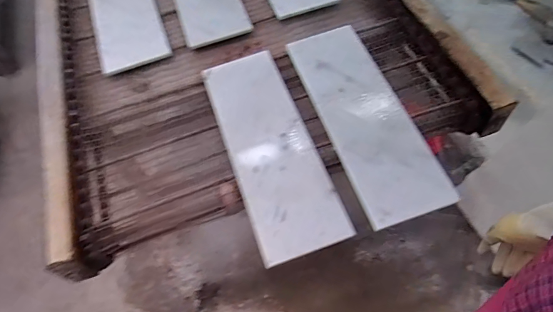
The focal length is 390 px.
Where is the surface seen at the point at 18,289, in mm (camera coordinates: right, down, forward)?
(-1029, 530, 1542)

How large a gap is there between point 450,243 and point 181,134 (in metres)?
1.025

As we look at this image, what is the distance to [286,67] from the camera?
92.9cm

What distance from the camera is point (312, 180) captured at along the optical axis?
2.304ft

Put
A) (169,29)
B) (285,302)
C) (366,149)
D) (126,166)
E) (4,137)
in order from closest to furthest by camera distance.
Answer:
1. (366,149)
2. (126,166)
3. (169,29)
4. (285,302)
5. (4,137)

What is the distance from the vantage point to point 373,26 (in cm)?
94.9

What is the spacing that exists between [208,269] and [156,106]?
31.92 inches

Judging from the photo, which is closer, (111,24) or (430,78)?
(430,78)

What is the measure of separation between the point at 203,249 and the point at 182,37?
0.833 meters

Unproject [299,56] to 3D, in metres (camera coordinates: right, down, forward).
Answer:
(0.055, -0.234, 0.907)

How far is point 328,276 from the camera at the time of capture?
4.407ft

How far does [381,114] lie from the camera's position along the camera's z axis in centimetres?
80.4

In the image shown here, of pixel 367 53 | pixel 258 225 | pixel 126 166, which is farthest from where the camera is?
pixel 367 53

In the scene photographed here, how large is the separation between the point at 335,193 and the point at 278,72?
1.155 ft

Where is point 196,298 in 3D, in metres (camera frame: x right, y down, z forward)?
(-0.285, 0.508, 1.380)

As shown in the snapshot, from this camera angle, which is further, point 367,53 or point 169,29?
point 169,29

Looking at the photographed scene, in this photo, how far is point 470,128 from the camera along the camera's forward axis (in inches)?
31.62

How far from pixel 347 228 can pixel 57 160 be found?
59.3cm

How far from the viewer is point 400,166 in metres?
0.711

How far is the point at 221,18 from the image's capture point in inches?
40.07

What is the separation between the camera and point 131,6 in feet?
3.502

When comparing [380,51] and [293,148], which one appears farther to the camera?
[380,51]
